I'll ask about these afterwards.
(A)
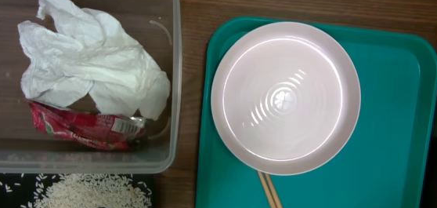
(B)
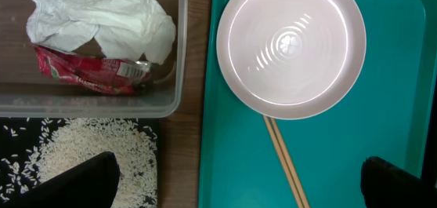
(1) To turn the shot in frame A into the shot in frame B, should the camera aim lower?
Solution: yes
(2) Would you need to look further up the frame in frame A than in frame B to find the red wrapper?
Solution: no
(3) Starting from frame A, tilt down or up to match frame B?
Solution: down
